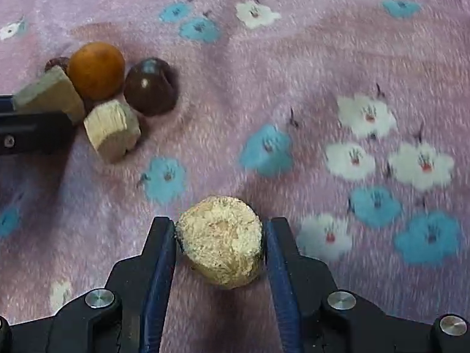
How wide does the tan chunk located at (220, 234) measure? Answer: Somewhere near 2.7 cm.
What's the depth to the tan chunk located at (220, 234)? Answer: I'd estimate 11.8 cm.
